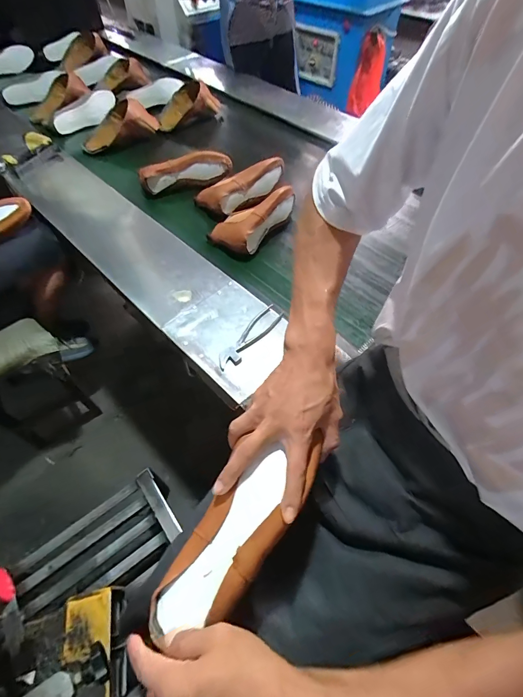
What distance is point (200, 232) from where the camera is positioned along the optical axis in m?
1.019

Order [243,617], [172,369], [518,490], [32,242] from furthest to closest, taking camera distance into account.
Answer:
[172,369] > [32,242] > [243,617] > [518,490]

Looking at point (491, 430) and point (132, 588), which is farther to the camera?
point (132, 588)

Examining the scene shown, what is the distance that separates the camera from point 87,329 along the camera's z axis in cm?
150.8

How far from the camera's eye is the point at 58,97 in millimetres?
1378

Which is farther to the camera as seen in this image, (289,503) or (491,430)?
(289,503)

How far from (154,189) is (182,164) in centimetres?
12.2

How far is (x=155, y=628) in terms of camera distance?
1.144ft

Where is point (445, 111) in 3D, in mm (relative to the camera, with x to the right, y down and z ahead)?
(138, -177, 256)

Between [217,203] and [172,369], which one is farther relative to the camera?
[172,369]

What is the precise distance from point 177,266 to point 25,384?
94.3cm

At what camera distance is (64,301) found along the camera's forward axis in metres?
1.409

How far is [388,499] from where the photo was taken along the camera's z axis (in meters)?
0.420

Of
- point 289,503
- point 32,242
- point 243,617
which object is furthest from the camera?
point 32,242

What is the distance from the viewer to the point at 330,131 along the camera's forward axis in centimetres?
147.0

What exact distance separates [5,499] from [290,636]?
1.281 m

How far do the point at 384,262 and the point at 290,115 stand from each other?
1.029 meters

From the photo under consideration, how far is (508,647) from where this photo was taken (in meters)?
0.276

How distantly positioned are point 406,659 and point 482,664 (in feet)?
0.184

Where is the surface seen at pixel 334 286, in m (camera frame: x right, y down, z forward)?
(0.086, -0.073, 0.406)

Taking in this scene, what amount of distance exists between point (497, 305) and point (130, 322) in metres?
1.575

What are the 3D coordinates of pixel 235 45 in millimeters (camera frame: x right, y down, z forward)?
(-124, -1462, 1651)

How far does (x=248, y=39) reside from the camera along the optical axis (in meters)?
1.677
